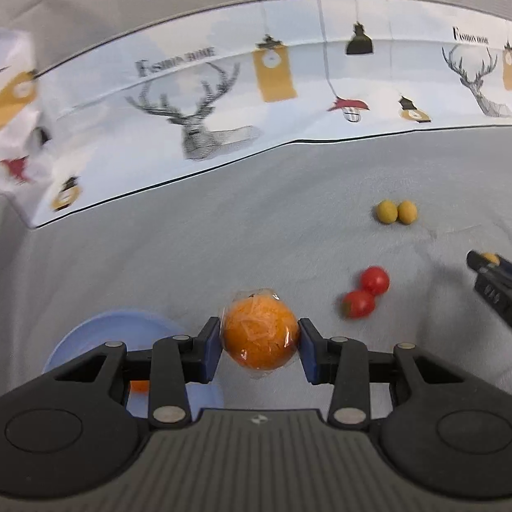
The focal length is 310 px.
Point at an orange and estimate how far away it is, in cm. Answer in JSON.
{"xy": [260, 328], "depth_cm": 12.6}
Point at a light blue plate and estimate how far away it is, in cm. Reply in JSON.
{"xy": [136, 328], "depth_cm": 28.0}
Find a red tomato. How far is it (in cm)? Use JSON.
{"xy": [374, 279], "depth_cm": 29.2}
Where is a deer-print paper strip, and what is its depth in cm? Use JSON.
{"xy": [202, 143], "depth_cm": 44.6}
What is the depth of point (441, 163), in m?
0.398
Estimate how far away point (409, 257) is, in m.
0.322
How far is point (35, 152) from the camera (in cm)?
40.6
